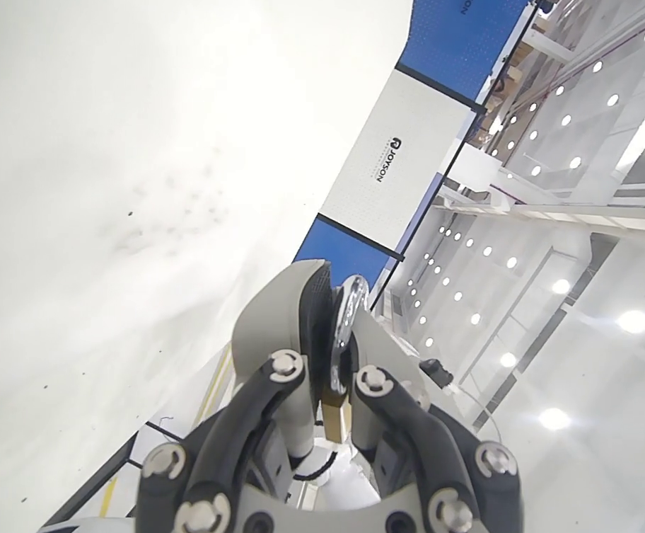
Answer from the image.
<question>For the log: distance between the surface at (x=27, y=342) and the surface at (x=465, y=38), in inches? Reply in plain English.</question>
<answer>The real-world distance between the surface at (x=27, y=342) and the surface at (x=465, y=38) is approximately 136.8 inches.</answer>
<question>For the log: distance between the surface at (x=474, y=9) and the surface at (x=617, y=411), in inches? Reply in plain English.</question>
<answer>The real-world distance between the surface at (x=474, y=9) and the surface at (x=617, y=411) is approximately 322.2 inches.</answer>
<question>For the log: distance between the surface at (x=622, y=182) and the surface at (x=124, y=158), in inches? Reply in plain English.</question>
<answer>The real-world distance between the surface at (x=622, y=182) and the surface at (x=124, y=158) is approximately 429.8 inches.</answer>
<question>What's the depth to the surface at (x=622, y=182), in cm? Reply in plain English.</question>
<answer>From the lens, the surface at (x=622, y=182) is about 784.8 centimeters away.</answer>
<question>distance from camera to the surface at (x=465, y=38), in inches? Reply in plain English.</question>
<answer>Relative to the camera, the surface at (x=465, y=38) sits at a depth of 108.9 inches.</answer>
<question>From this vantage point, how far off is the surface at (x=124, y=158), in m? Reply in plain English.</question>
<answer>The surface at (x=124, y=158) lies at roughly 0.142 meters from the camera.</answer>
